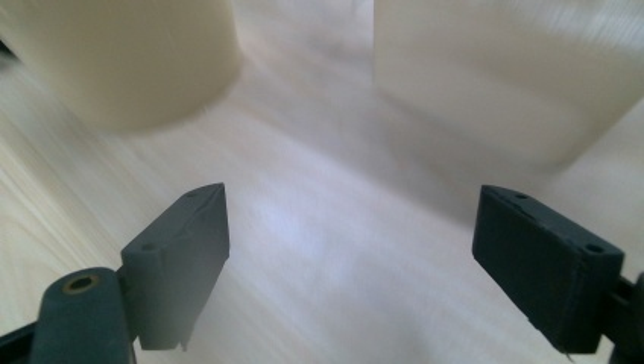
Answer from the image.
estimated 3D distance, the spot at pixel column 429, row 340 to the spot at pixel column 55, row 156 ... 0.260 m
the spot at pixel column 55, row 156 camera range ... 0.225 m
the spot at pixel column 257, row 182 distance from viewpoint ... 0.203 m
